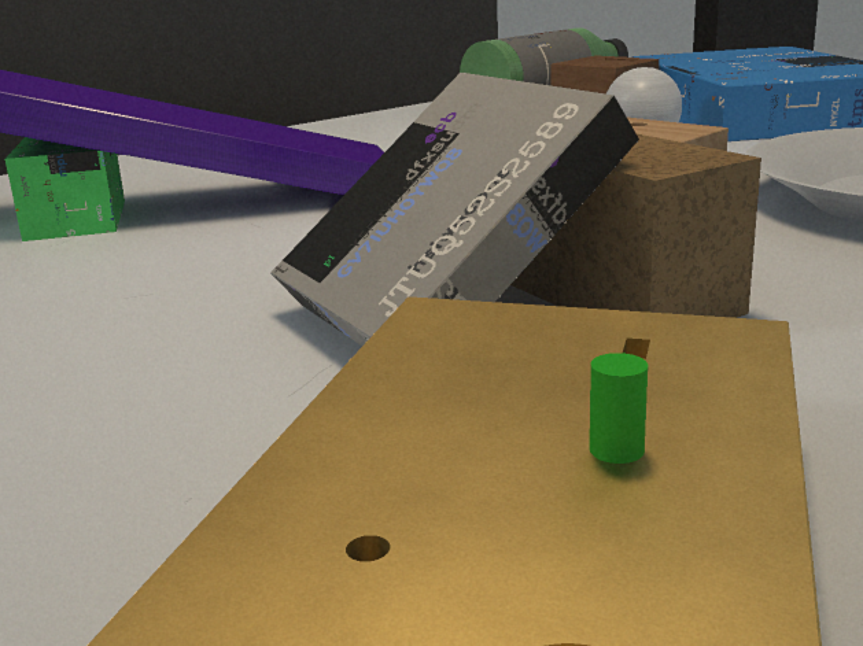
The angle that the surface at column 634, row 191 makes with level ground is 90 degrees.
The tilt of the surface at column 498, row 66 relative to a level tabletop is 90 degrees.
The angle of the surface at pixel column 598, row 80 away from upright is 0 degrees.
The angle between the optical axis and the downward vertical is 68 degrees.
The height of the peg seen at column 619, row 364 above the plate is 1.9 centimetres.
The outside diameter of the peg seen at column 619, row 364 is 1.1 centimetres.
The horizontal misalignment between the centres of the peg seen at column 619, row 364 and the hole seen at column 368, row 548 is 5.8 centimetres.
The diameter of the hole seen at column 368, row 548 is 0.8 centimetres.
